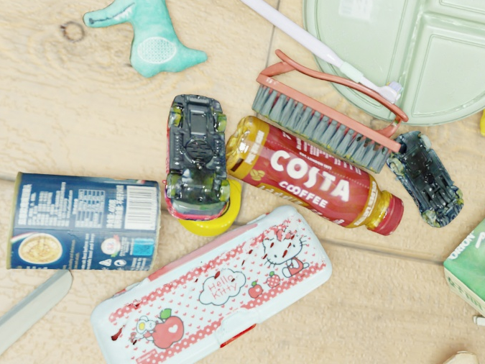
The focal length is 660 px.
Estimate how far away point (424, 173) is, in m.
0.656
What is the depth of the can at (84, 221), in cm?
53.1
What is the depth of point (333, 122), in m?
0.588
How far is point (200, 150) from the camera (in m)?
0.541
